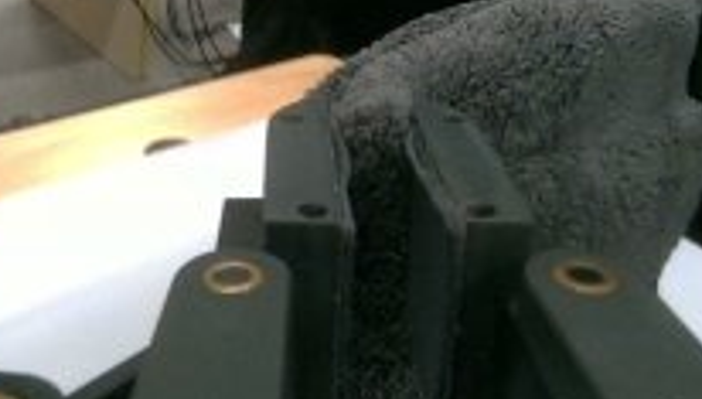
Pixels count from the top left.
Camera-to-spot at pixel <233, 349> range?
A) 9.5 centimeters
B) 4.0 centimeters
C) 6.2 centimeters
C) 6.2 centimeters
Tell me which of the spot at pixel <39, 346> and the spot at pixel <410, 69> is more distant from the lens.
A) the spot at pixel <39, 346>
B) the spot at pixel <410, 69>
A) the spot at pixel <39, 346>
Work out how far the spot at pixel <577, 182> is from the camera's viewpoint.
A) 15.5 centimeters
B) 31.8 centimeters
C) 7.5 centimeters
A) 15.5 centimeters
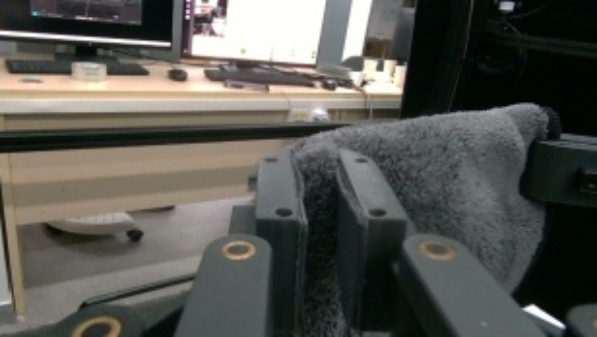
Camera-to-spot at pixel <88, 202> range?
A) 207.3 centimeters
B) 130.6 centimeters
B) 130.6 centimeters
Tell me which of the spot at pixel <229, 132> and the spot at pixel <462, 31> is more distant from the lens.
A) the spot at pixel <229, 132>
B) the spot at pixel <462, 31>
B) the spot at pixel <462, 31>
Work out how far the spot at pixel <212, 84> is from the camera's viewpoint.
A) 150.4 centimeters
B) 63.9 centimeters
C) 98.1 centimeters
A) 150.4 centimeters
